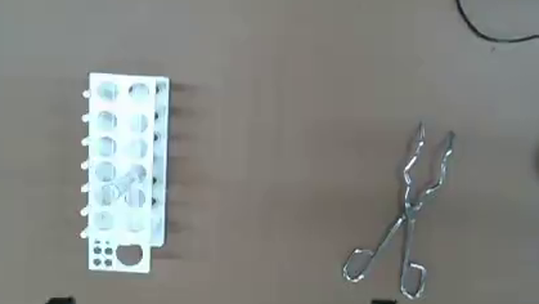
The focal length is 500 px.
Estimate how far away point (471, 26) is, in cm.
62.4
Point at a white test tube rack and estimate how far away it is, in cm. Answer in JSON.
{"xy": [126, 171], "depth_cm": 54.9}
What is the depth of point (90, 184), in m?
0.553
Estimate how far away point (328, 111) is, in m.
0.638
